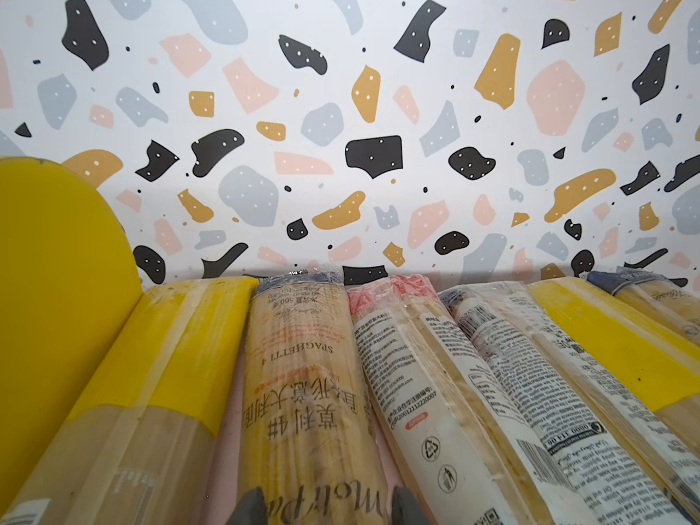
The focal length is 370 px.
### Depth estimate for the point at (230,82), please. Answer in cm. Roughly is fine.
~33 cm

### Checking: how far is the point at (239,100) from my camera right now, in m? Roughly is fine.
~0.33 m

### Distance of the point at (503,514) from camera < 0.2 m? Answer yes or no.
Yes

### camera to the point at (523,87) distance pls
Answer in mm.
~368 mm

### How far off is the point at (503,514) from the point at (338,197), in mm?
~300 mm

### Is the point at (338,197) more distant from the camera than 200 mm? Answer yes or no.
Yes

